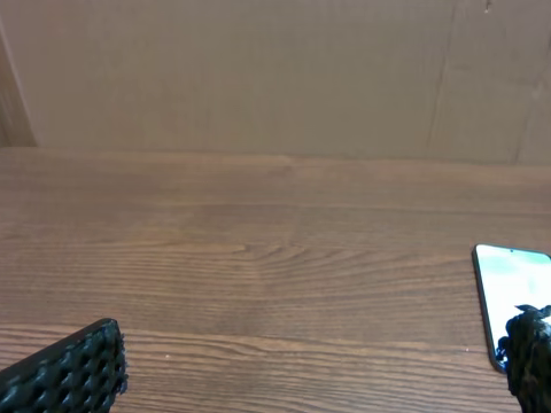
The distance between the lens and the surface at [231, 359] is 28.6 centimeters.
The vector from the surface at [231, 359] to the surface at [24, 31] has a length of 59.5 centimeters.
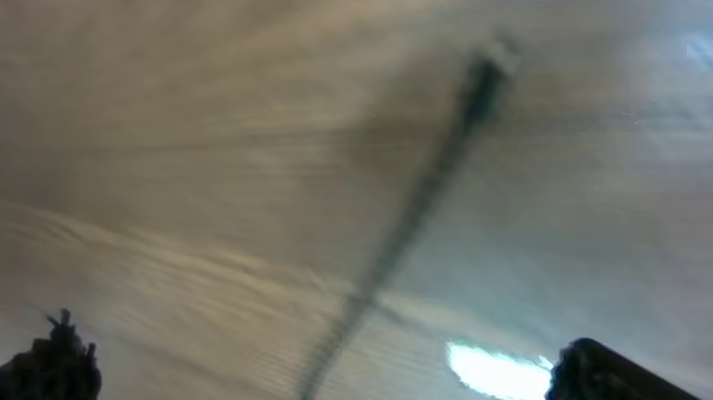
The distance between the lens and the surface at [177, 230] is 25.1 centimeters.
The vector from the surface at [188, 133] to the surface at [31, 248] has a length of 16.1 centimeters.
